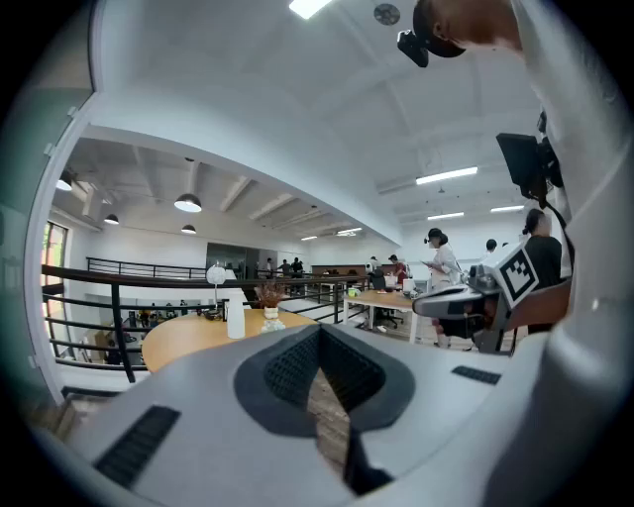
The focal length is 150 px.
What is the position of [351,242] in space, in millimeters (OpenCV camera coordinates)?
(1494, -525, 6513)

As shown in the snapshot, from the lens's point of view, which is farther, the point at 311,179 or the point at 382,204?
the point at 382,204

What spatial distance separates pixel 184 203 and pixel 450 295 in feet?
10.346

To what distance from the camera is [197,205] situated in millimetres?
2100

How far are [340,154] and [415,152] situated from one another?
1.618m

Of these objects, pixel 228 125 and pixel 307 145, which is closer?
pixel 228 125

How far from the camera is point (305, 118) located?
1.968m

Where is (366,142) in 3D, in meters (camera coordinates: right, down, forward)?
(0.946, -2.186, 2.441)

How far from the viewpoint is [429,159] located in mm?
2520

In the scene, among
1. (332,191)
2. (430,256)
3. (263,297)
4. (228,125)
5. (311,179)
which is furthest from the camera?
(430,256)

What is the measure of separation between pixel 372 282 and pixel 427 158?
117.73 inches

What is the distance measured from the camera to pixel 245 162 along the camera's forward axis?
1.277m

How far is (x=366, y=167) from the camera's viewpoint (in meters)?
3.176

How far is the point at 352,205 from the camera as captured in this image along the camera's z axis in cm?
274.6

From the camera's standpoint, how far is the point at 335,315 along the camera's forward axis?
224.1 centimetres

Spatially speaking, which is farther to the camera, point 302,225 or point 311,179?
point 302,225

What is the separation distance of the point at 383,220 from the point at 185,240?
22.461 ft

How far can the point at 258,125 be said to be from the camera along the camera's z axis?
1.421 metres

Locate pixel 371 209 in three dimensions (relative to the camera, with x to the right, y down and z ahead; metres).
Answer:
(1.345, -1.102, 3.489)

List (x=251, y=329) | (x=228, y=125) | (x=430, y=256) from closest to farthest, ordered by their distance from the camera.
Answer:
(x=251, y=329) < (x=228, y=125) < (x=430, y=256)

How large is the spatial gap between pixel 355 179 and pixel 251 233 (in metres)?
5.146

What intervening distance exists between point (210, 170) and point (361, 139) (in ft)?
12.223

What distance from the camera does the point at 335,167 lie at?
2502 mm
